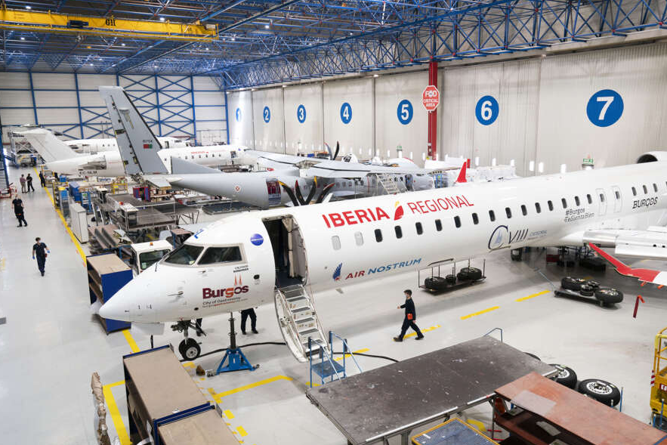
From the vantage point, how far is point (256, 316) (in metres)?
17.9

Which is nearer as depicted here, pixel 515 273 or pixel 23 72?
pixel 515 273

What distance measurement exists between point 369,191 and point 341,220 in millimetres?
19985

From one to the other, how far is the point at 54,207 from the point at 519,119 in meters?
40.8

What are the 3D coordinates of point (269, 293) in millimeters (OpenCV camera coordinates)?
(-1914, 2110, 14223)

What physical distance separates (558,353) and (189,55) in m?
62.3

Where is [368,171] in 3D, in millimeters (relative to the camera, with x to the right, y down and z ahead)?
(2290, -3348, 31320)

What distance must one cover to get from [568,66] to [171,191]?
3282cm

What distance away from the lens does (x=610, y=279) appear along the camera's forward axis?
2132cm

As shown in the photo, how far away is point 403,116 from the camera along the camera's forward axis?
49.8 meters

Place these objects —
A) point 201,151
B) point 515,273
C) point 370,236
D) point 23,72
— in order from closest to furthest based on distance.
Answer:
point 370,236, point 515,273, point 201,151, point 23,72

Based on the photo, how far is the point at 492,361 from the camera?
11.1 meters

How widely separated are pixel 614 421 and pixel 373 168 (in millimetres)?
25707

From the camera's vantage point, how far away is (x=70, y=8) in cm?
3957

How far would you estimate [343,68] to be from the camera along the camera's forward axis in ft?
190

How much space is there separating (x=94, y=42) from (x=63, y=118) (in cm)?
2906

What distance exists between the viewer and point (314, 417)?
12.1 meters

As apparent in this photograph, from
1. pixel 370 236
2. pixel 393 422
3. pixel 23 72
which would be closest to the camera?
pixel 393 422

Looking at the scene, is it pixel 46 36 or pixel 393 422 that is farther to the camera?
pixel 46 36

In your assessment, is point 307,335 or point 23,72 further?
point 23,72

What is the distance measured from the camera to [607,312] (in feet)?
58.8

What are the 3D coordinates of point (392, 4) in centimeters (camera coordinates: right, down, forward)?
(435, -1614, 3479)

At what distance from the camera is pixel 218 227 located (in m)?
14.0
